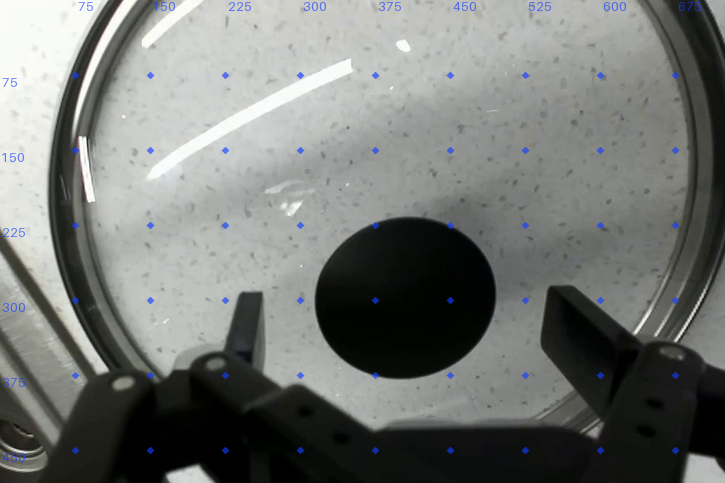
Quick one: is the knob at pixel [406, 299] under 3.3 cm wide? no
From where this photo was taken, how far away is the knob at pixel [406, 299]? Roughly 16.7 cm from the viewpoint.
